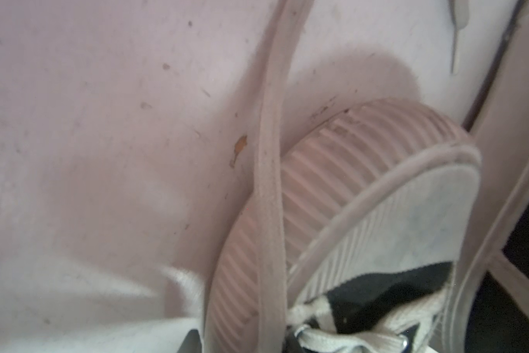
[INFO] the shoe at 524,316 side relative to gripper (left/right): Right
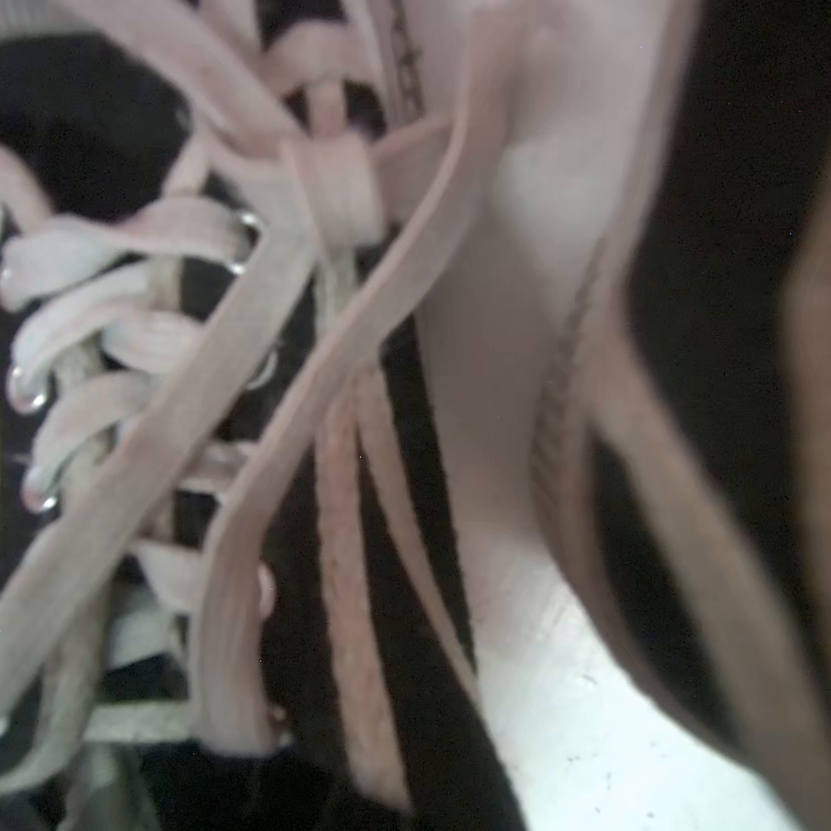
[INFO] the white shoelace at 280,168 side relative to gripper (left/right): Left
